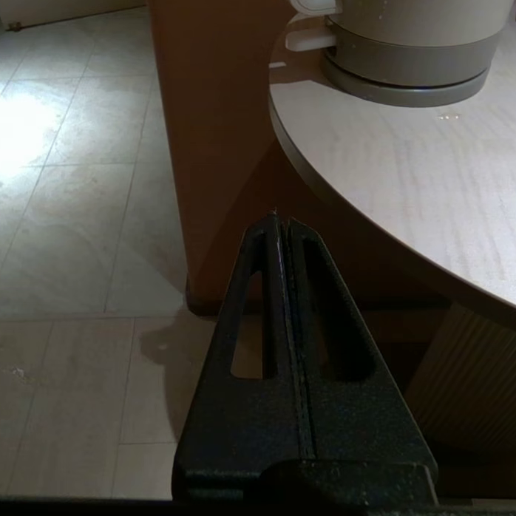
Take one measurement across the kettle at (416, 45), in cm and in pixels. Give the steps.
Actual span ≈ 15.6 cm
Opposite edges: (287, 45), (497, 45)
Span in the image = 497 - 287 = 210 px
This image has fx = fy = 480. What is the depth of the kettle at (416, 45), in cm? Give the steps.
Depth = focal length · actual span / span in the image = 480 · 15.6 / 210 = 35.7 cm
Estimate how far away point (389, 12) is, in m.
0.335
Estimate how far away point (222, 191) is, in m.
0.850
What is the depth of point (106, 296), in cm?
112.2
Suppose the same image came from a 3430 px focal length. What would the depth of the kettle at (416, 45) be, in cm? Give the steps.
Depth = focal length · actual span / span in the image = 3430 · 15.6 / 210 = 254.8 cm
